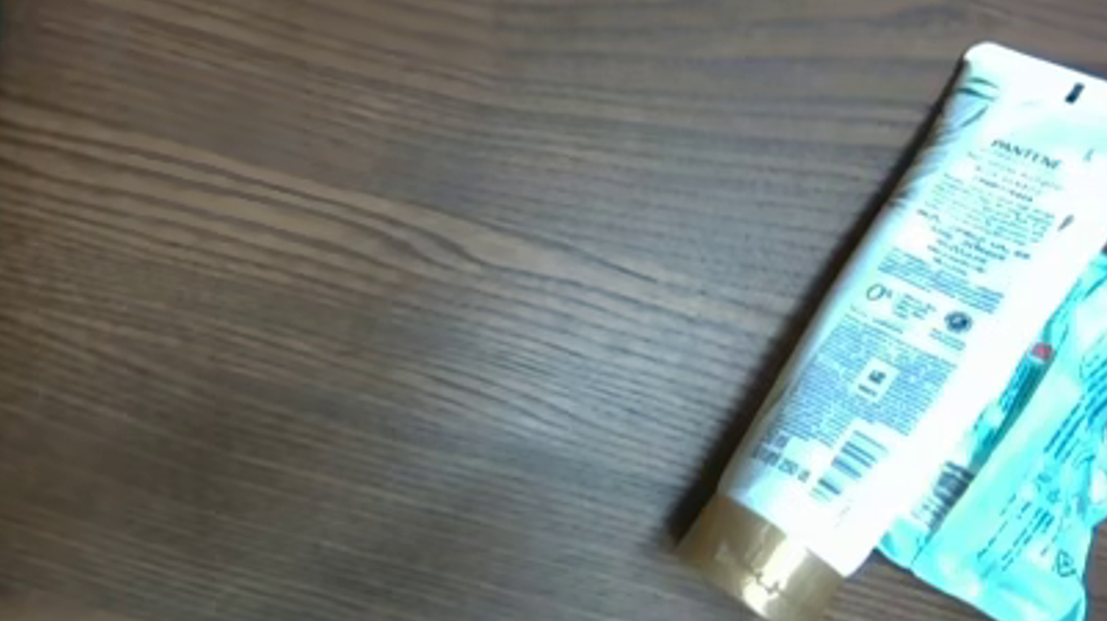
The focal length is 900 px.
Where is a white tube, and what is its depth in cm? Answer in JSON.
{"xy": [1053, 147], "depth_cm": 28.9}
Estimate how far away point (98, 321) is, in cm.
30.7
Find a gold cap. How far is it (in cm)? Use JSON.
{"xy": [741, 550], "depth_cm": 27.7}
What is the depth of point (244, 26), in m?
0.310
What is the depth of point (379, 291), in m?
0.311
